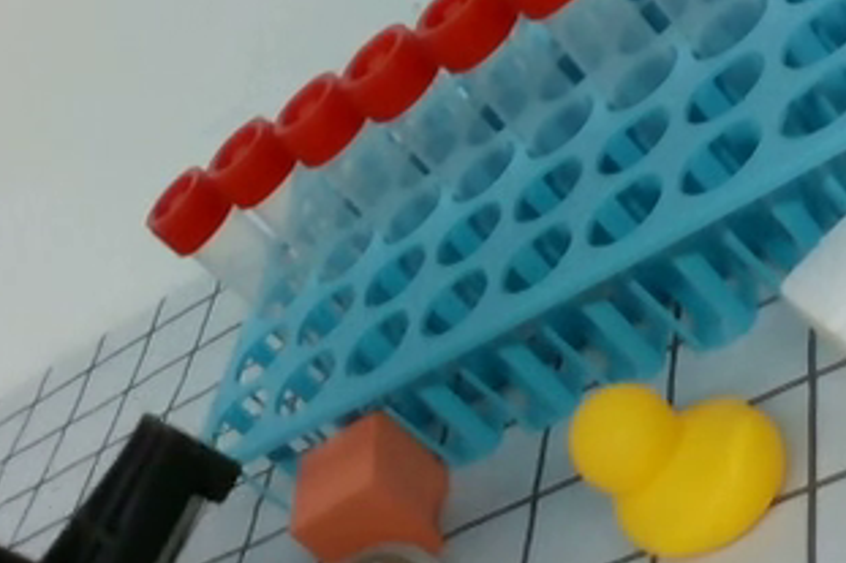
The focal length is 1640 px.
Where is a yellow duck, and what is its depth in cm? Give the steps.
Pixel: (695, 474)
Edge pixels: (571, 459), (778, 489)
Span in pixels = sqrt((778 - 571)^2 + (489 - 459)^2) = 209 px
True span ≈ 5.0 cm
Distance = focal length * true span / span in pixels = 1640 * 5.0 / 209 = 39.2 cm
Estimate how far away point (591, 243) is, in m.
0.446
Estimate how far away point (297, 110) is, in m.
0.516
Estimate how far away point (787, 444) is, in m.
0.411
